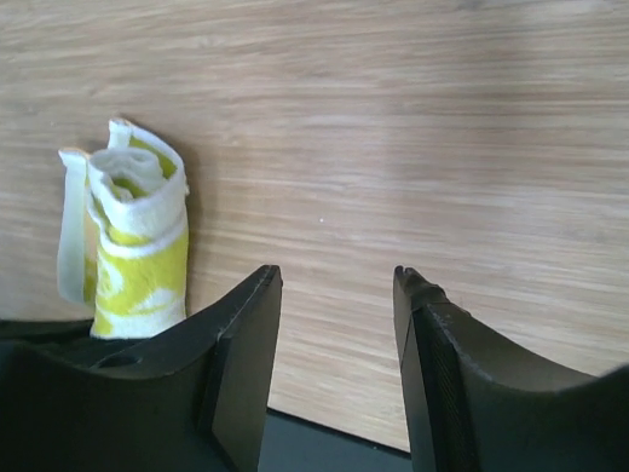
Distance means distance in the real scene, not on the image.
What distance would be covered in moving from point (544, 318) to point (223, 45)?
0.20 meters

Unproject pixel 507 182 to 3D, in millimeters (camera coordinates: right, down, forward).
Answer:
(81, -23, 193)

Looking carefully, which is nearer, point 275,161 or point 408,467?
point 275,161

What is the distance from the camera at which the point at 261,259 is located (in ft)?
0.92

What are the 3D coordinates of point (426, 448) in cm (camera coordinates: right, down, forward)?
(2.3, 4.4, 9.8)

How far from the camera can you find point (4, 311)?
479 mm

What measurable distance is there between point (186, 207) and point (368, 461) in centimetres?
19.7

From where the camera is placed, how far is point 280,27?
21.5 centimetres

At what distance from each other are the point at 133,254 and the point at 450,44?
0.19 m

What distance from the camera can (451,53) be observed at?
0.18 m

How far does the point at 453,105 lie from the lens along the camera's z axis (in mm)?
191

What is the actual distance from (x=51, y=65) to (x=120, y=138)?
7.5cm

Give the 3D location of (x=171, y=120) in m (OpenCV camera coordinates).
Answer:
(-0.081, -0.066, 0.271)

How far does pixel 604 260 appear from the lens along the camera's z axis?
0.610 ft

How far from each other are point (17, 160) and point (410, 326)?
357mm

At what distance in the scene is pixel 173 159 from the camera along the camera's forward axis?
0.885 ft

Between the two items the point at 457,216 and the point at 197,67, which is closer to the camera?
the point at 457,216

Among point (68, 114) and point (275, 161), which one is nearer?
point (275, 161)

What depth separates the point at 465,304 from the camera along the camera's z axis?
226 millimetres

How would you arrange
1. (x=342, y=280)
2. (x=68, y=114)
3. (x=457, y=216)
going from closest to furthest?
(x=457, y=216)
(x=342, y=280)
(x=68, y=114)

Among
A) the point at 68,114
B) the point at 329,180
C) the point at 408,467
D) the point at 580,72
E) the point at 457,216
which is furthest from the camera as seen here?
the point at 68,114

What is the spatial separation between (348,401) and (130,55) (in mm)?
239

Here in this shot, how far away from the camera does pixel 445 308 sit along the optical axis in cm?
10.5
